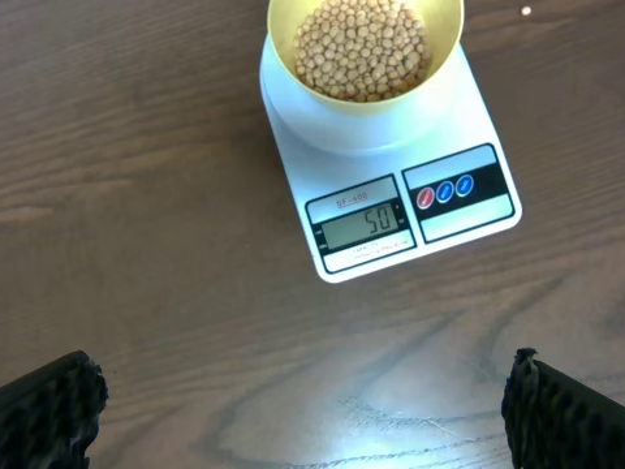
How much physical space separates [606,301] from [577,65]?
0.180 m

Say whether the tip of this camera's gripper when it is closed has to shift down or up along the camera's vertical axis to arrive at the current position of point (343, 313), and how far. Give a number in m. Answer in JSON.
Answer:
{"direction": "down", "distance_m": 0.025}

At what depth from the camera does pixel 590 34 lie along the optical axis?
329mm

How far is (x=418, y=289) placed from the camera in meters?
0.313

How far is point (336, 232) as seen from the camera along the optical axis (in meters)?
0.307

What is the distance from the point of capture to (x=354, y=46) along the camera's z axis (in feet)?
0.947

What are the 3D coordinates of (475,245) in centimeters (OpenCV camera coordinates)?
(12.1, 0.8, 31.3)

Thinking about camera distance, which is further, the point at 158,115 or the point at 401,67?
the point at 158,115

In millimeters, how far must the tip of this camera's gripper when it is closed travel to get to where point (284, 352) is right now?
227

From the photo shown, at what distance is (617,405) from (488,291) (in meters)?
0.249

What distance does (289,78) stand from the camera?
279 millimetres

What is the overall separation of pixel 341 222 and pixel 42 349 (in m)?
0.258

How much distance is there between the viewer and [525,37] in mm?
333

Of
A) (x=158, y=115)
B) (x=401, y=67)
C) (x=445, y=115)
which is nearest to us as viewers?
(x=401, y=67)

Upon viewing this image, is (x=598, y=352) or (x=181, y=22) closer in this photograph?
(x=598, y=352)

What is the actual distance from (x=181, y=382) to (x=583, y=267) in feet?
1.011

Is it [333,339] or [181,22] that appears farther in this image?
[181,22]

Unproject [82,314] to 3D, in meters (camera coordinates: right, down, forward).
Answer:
(-0.183, 0.064, 0.333)

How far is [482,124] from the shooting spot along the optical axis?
11.93 inches

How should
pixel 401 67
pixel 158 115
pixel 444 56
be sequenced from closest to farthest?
pixel 444 56
pixel 401 67
pixel 158 115

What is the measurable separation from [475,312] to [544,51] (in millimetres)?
210

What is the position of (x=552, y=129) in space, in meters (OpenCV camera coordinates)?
(0.182, -0.080, 0.321)

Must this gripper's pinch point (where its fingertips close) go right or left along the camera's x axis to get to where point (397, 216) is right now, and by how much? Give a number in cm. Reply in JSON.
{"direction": "right", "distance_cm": 6.3}

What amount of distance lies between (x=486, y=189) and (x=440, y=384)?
143 mm

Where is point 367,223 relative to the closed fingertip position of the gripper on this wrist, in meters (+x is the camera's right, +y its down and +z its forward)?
(0.042, -0.042, 0.211)

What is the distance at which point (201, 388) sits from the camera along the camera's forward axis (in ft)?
1.037

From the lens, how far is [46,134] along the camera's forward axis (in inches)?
14.11
